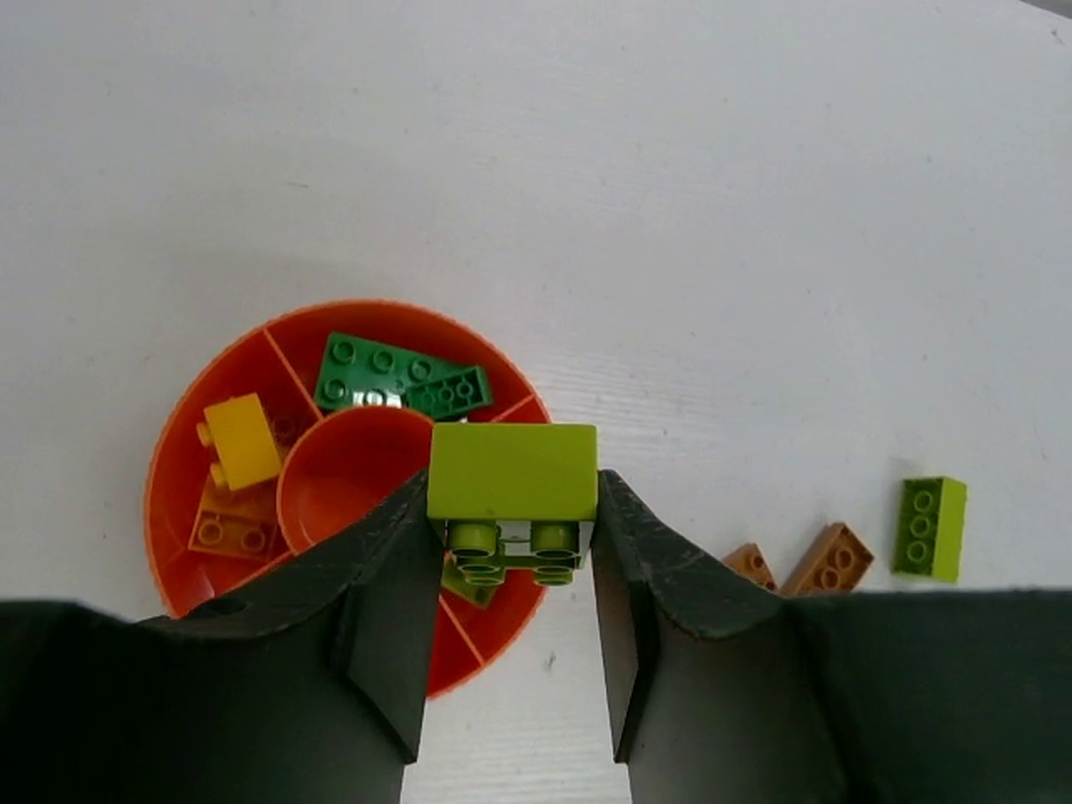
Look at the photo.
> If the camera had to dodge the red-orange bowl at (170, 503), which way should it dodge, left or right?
Right.
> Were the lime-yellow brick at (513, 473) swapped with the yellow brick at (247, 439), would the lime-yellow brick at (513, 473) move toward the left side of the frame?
Yes.
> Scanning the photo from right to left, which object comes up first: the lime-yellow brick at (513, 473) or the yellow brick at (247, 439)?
The lime-yellow brick.
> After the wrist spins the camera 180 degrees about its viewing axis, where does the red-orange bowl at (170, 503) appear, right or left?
Right.
